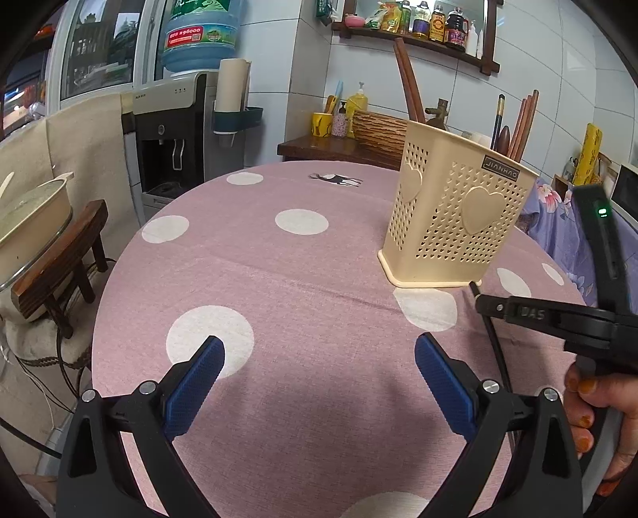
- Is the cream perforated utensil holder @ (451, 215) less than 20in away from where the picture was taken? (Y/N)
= Y
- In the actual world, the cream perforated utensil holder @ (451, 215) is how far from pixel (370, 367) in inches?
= 5.6
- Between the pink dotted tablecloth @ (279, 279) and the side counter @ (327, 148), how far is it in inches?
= 25.5
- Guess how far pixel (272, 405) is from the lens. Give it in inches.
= 5.3
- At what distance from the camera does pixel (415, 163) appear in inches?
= 7.4
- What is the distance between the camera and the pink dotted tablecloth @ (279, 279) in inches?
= 8.9
